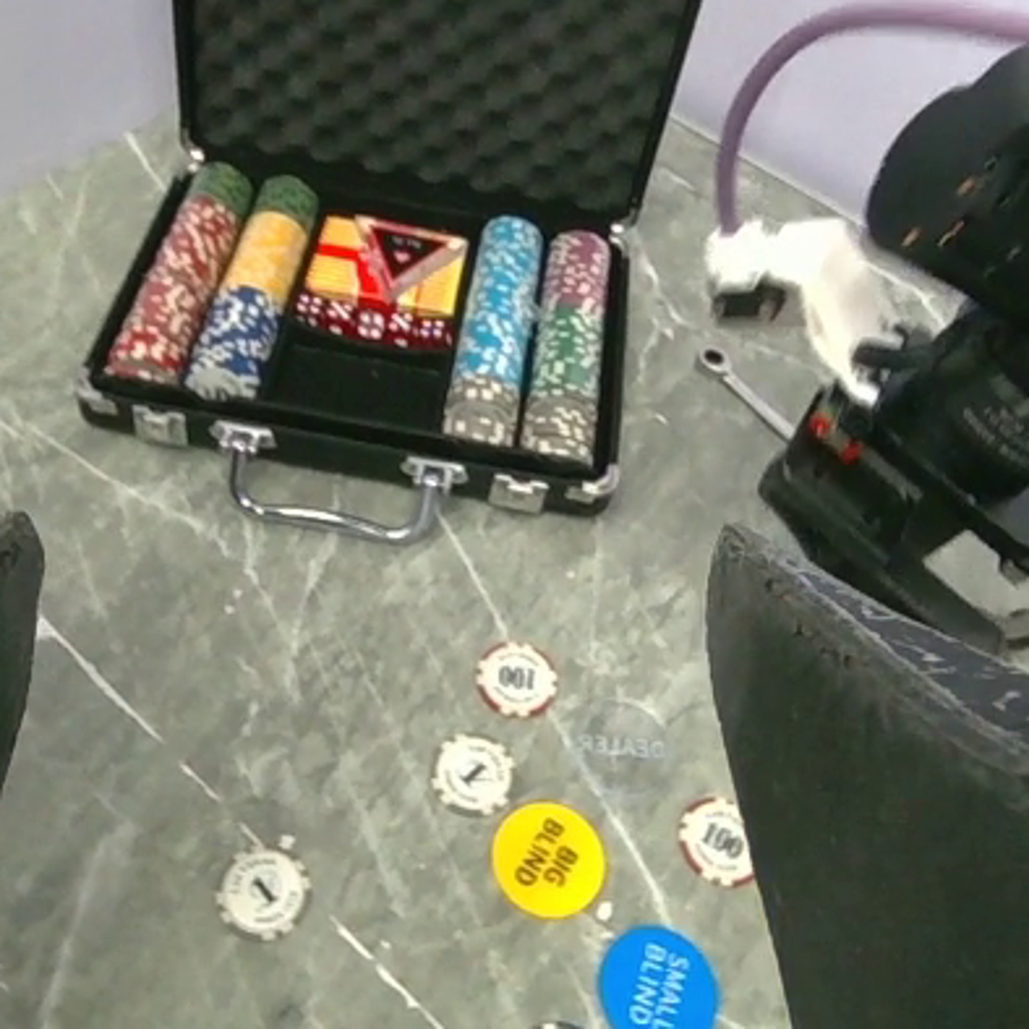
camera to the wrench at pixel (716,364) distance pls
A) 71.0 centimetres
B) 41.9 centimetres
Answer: A)
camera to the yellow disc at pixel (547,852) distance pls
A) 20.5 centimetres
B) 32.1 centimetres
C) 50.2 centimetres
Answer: C)
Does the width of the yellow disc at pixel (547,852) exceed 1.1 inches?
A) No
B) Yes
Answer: B)
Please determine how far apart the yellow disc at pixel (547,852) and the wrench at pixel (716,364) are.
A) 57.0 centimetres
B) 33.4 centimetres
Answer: B)
